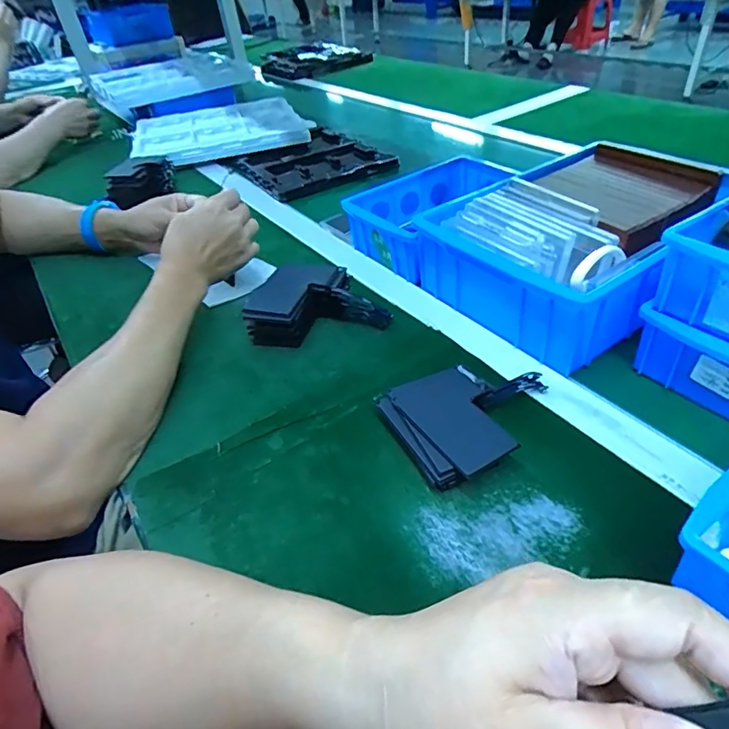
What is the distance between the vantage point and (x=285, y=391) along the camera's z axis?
437 millimetres

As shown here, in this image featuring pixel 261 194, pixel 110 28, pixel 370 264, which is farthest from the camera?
pixel 110 28

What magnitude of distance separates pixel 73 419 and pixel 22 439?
0.106 feet

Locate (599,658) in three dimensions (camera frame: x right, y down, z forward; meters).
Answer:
(0.067, 0.083, 0.143)

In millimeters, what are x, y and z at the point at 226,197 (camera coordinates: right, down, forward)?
(-140, -169, 511)

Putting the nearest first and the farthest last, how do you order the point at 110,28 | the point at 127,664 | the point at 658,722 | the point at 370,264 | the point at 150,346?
the point at 658,722
the point at 127,664
the point at 150,346
the point at 370,264
the point at 110,28

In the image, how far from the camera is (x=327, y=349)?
47.3 cm

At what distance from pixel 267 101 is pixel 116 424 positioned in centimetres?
100.1

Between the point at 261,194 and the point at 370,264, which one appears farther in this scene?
the point at 261,194

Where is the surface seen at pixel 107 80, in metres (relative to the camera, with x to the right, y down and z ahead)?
(-0.619, -0.683, 1.213)

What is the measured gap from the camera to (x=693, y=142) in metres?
0.920

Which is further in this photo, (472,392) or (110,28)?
(110,28)

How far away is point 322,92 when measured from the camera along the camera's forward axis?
142.4 cm

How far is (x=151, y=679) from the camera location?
0.203 m

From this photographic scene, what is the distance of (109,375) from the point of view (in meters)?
0.382

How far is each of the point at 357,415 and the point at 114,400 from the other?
185 mm

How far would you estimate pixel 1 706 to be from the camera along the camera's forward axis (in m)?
0.213

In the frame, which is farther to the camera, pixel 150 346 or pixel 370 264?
pixel 370 264

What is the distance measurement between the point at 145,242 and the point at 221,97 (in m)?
0.755

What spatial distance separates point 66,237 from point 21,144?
1.515 ft

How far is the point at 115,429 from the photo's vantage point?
0.375 metres

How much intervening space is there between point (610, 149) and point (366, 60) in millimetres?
1265

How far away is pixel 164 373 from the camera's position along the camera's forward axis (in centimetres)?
40.9
